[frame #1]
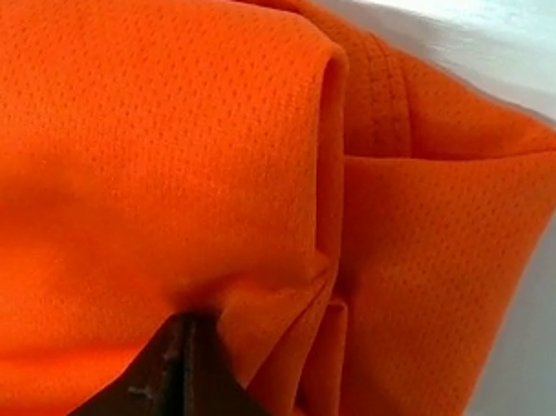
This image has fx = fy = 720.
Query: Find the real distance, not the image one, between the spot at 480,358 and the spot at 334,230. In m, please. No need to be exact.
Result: Approximately 0.04 metres
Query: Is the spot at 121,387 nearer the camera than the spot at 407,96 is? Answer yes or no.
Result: Yes
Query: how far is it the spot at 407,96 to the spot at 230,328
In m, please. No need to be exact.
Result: Approximately 0.05 metres
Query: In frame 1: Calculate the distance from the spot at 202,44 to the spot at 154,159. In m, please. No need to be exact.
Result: Approximately 0.02 metres
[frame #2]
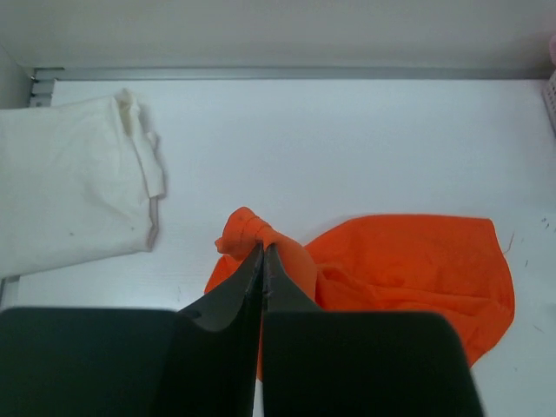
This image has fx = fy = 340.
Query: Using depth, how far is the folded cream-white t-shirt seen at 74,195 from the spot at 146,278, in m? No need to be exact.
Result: Approximately 0.15 metres
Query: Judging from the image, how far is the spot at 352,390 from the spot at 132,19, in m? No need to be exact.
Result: Approximately 0.61 metres
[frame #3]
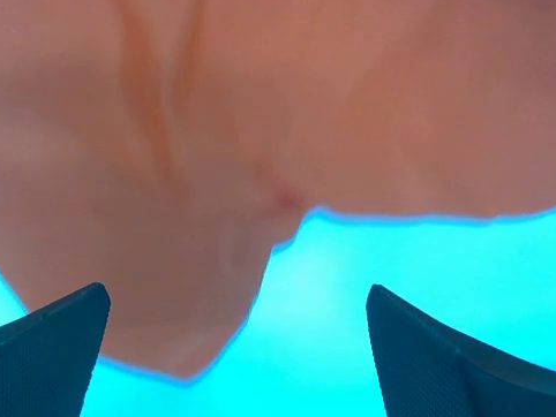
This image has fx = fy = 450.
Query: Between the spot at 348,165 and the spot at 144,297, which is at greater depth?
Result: The spot at 348,165
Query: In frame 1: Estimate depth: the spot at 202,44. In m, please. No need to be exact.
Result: Approximately 0.11 metres
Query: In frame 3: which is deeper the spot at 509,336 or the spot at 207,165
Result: The spot at 509,336
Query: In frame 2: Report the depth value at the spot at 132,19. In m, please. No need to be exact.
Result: Approximately 0.51 metres
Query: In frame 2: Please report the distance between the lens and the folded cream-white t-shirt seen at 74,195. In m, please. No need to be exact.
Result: Approximately 0.46 metres
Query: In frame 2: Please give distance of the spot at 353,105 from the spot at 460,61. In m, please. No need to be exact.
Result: Approximately 0.24 metres
